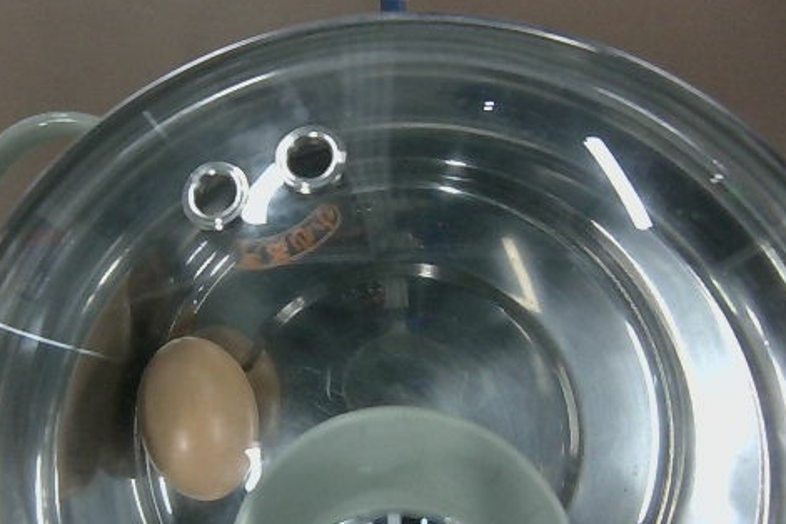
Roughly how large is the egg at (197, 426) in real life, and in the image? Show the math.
True size ≈ 5.5 cm
Edges: (197, 337), (197, 498)
Apparent size = 498 - 337 = 161 px
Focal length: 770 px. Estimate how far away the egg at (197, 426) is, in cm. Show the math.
Depth = focal length * true size / apparent size = 770 * 5.5 / 161 = 26.3 cm
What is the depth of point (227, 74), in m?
0.196
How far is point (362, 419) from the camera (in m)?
0.165
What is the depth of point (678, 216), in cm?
20.3
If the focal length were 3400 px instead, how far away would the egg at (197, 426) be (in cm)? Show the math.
Depth = focal length * true size / apparent size = 3400 * 5.5 / 161 = 116.1 cm
